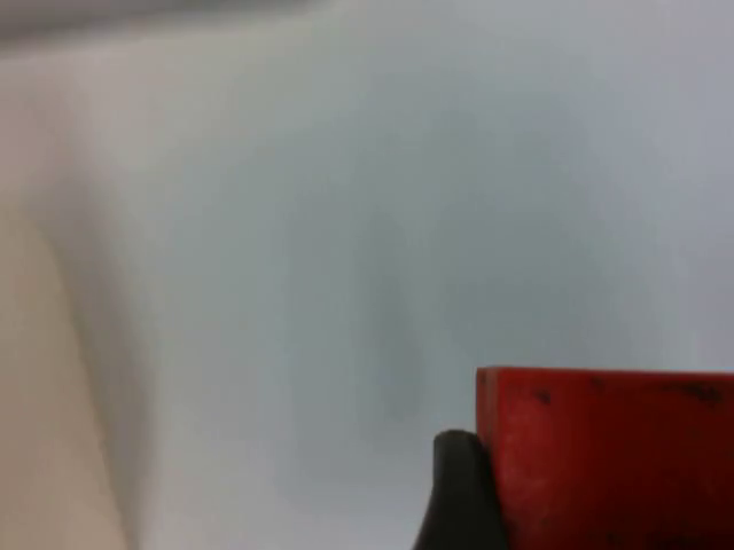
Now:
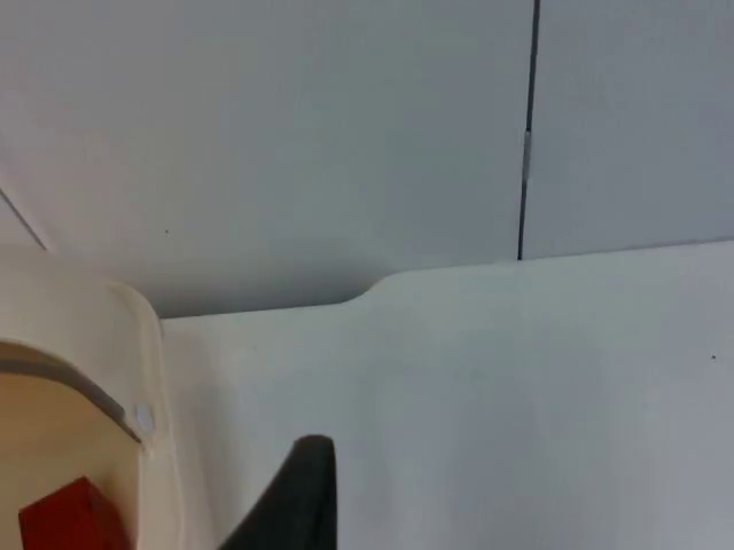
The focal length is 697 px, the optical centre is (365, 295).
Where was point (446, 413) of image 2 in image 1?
[503, 204]
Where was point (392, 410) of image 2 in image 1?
[401, 204]
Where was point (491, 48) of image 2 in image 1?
out of view
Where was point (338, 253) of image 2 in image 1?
out of view
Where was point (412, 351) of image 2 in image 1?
[432, 88]
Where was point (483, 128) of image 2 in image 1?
out of view
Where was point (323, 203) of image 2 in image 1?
out of view
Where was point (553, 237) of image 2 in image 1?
out of view
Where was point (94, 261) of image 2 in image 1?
out of view
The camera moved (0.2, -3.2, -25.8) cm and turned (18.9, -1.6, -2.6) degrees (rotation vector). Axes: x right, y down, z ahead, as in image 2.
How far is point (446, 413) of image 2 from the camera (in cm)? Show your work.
Same point in image 1: (503, 204)
Lens distortion: small
Corrected for the turn = (503, 204) rotated by (-18.9, 1.6, 2.6) degrees = (524, 443)
Disparity in x = 524 - 446 = 78 px
Pixels from centre = 524 - 365 = 159 px
Depth = (focal length * move right - pixels from centre * move ahead) / disparity = (697 * 0.2 - 159 * (-25.8)) / 78 = (139.4 - (-4102.2)) / 78 = 4241.6 / 78 = 54.4 cm
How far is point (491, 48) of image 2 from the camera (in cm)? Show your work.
Same point in image 1: out of view, so can't triangulate
Depth by eye: about 43.7 cm
